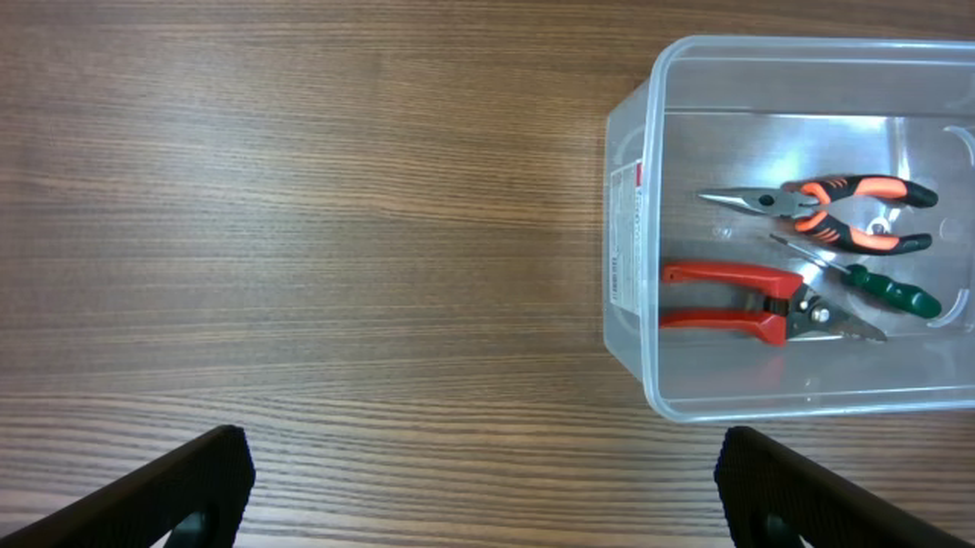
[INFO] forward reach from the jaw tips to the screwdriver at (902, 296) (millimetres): 232
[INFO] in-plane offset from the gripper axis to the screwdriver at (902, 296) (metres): 0.29 right / 0.09 down
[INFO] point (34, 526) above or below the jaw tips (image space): below
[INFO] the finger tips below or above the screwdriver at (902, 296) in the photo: below
